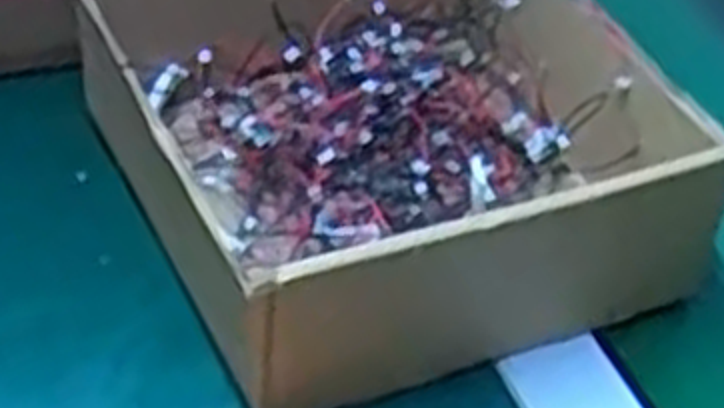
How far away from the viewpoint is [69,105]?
61.5 cm

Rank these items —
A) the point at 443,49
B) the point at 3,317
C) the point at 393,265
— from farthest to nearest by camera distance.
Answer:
the point at 443,49, the point at 3,317, the point at 393,265

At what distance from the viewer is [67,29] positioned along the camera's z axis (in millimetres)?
619

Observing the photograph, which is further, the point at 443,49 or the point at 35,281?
the point at 443,49

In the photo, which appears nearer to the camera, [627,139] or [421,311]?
[421,311]

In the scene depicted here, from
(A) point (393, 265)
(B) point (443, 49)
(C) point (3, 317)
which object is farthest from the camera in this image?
(B) point (443, 49)

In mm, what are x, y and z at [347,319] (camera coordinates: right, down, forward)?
(-5, 37, 468)

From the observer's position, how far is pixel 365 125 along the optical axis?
0.583 meters

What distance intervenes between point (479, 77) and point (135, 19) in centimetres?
14.8

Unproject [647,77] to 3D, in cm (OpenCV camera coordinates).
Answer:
(11.1, -5.0, 56.2)

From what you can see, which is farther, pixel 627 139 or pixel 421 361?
pixel 627 139

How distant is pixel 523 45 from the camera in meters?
0.632

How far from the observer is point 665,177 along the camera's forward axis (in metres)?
0.496

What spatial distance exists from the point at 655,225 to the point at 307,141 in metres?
0.143

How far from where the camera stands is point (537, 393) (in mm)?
511

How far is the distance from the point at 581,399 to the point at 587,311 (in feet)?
0.109

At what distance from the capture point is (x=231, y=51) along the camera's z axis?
0.616 metres

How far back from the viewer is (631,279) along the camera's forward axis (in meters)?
0.526

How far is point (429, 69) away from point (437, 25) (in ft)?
0.096

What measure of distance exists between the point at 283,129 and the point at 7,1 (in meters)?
0.130

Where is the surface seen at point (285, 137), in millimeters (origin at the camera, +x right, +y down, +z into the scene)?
(-30, -26, 570)

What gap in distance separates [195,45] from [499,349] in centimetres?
19.3

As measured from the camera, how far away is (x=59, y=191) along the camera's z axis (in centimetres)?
58.0
